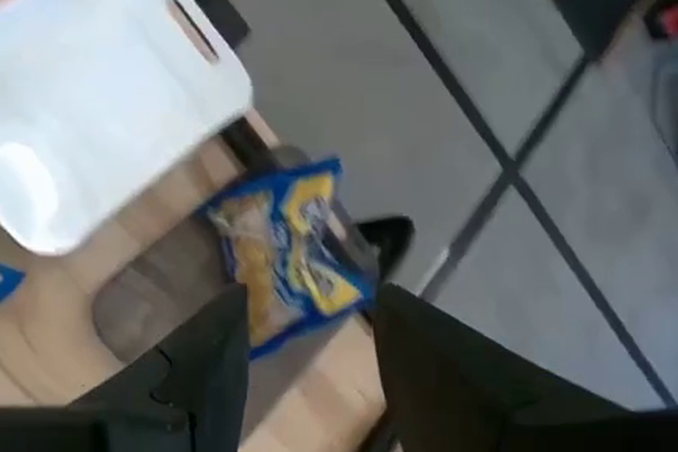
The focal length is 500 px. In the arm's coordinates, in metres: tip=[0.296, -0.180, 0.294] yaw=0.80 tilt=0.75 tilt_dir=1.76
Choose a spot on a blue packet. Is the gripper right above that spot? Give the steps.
Blue packet: at (283, 251)
Spot straight below the gripper: (86, 329)
Offset right in the picture ≈ 0.125 m
Offset up in the picture ≈ 0.058 m
Picture right, in the arm's axes = (cos(yaw), sin(yaw)) = (cos(0.80), sin(0.80)) = (0.697, 0.717)
Picture up, in the arm's axes = (-sin(yaw), cos(yaw)) = (-0.717, 0.697)
Move = offset right · picture right + offset up · picture up = 0.125 · (0.697, 0.717) + 0.058 · (-0.717, 0.697) = (0.046, 0.130) m
Target = tip + move = (0.296, -0.180) + (0.046, 0.130) = (0.342, -0.050) m
Distance to move = √(0.046² + 0.130²) = 0.138 m
Lined up (within 0.02 m)? 0.138 ≥ 0.02, so no
